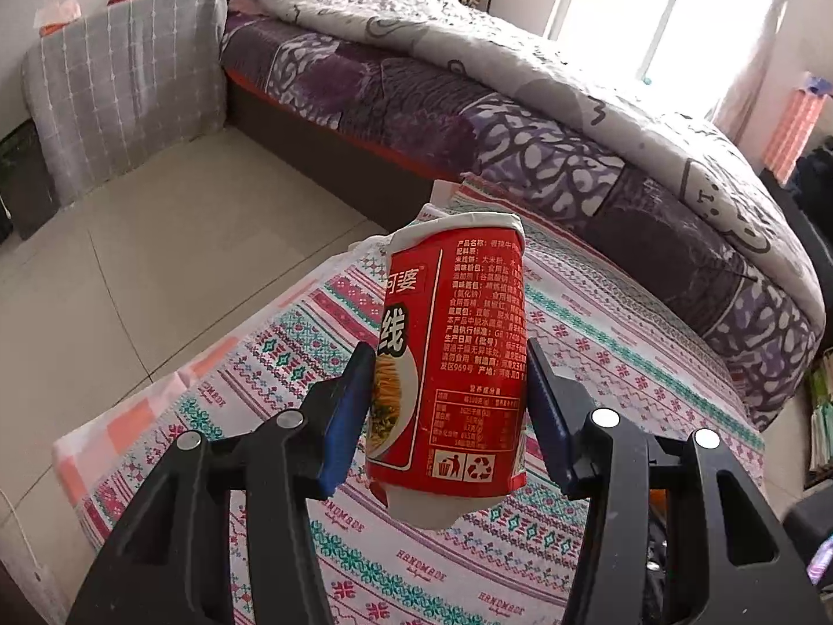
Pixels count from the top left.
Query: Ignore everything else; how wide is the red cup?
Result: 4.7 centimetres
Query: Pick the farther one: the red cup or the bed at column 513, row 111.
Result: the bed
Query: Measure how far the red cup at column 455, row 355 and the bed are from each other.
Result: 57.0 centimetres
